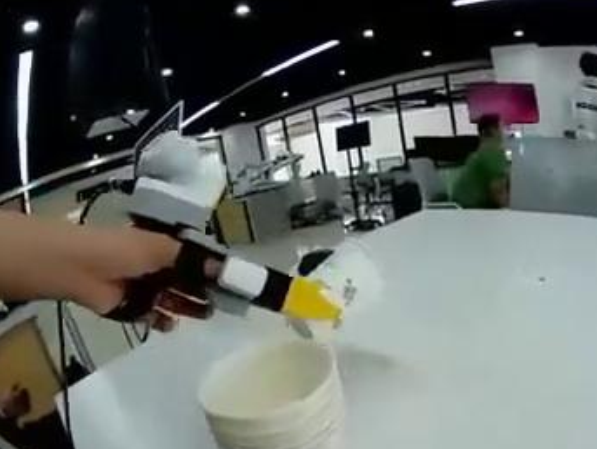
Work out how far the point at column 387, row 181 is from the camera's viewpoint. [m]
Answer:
4.967 m
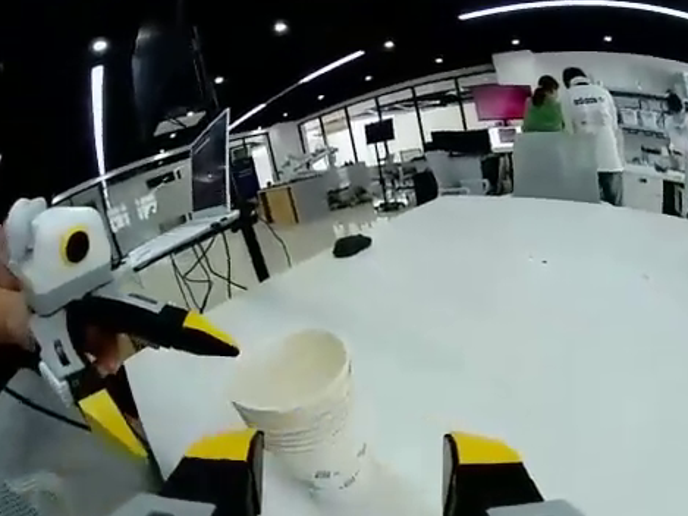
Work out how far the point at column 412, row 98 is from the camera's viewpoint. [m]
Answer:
5.091 m
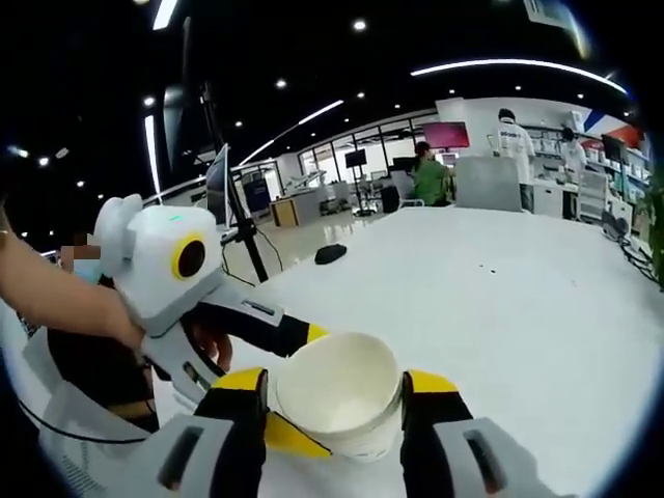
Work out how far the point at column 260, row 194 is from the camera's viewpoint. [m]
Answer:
5.209 m
